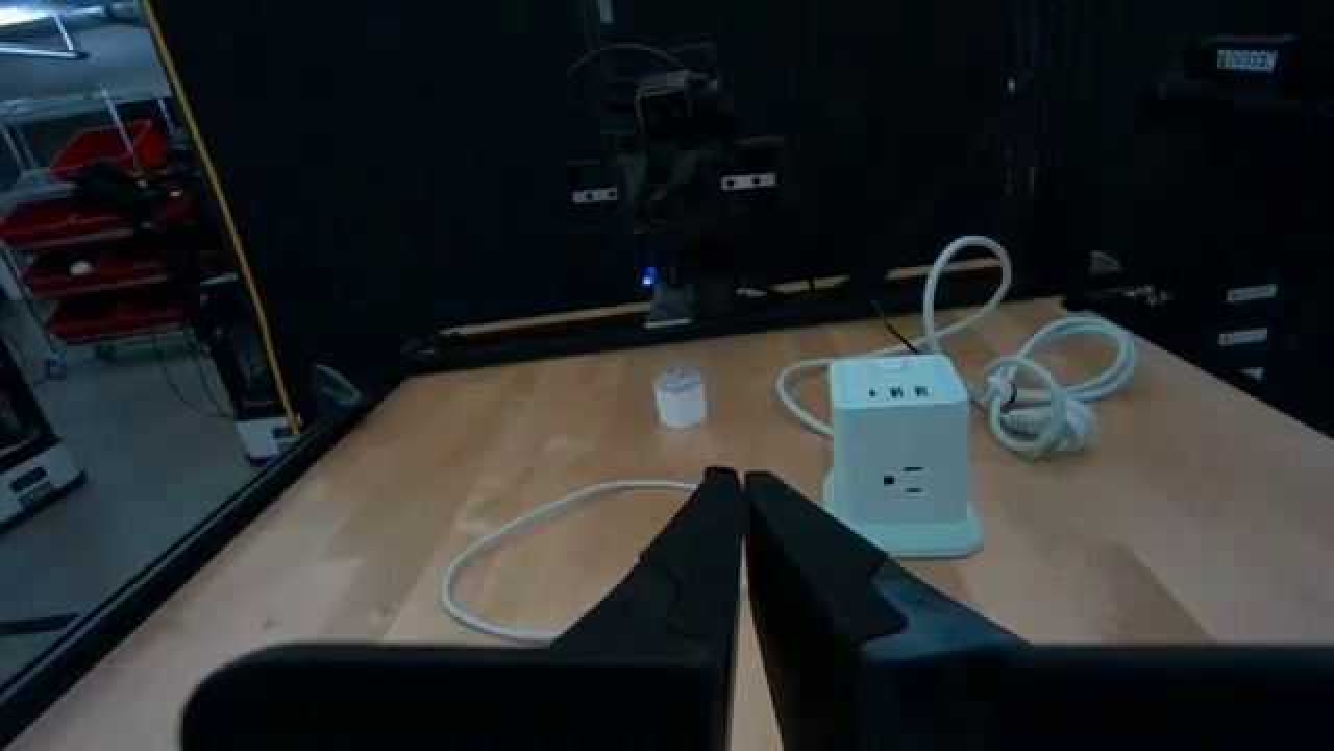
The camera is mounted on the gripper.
**Question:** Point to a charger block, then give the depth in inches. If something is missing from the image, reply "unknown".
**Answer:** (899, 451), 13.6 in

